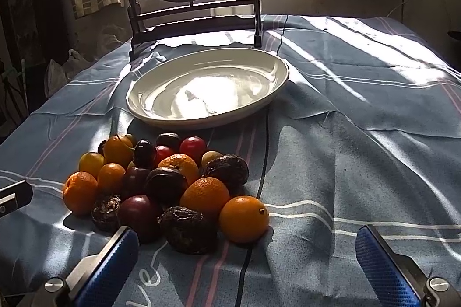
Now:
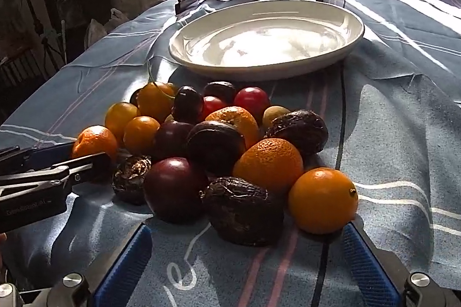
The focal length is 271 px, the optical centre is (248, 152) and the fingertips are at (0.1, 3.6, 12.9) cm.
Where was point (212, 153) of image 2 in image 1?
[164, 191]
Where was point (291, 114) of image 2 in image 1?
[220, 158]
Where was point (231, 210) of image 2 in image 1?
[179, 229]
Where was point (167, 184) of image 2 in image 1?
[134, 215]
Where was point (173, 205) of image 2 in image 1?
[139, 229]
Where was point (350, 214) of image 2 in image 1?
[262, 226]
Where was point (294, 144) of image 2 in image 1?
[222, 180]
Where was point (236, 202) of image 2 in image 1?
[181, 223]
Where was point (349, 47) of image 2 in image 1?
[274, 93]
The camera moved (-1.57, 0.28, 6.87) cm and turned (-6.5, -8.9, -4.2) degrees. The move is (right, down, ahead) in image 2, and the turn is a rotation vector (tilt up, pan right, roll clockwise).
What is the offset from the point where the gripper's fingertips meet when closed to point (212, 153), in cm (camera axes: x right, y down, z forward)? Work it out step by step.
In image 1: (164, 191)
Lens distortion: small
Corrected for the turn = (164, 191) rotated by (6.5, 8.9, 4.2) degrees = (207, 155)
Parallax in x = 207 − 212 = -5 px, too small to triangulate
Depth ≈ 16.7 cm
Right of the camera = (x − centre x) × depth / focal length = (212 − 248) × 16.7 / 271 = -2.2 cm
Down from the camera = (y − centre y) × depth / focal length = (153 − 152) × 16.7 / 271 = 0.1 cm
From the fingertips = (right, down, depth) − fingertips = (-2.2, 0.1, 16.7) − (0.1, 3.6, 12.9) = (-2.3, -3.5, 3.8) cm
Between the fingers? no
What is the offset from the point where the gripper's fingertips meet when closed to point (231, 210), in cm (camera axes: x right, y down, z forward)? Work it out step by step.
In image 1: (179, 229)
Lens distortion: too large to triangulate
Depth ≈ 13.4 cm
Right of the camera = (x − centre x) × depth / focal length = (231 − 248) × 13.4 / 271 = -0.8 cm
Down from the camera = (y − centre y) × depth / focal length = (210 − 152) × 13.4 / 271 = 2.9 cm
From the fingertips = (right, down, depth) − fingertips = (-0.8, 2.9, 13.4) − (0.1, 3.6, 12.9) = (-0.9, -0.7, 0.5) cm
Between the fingers? maybe
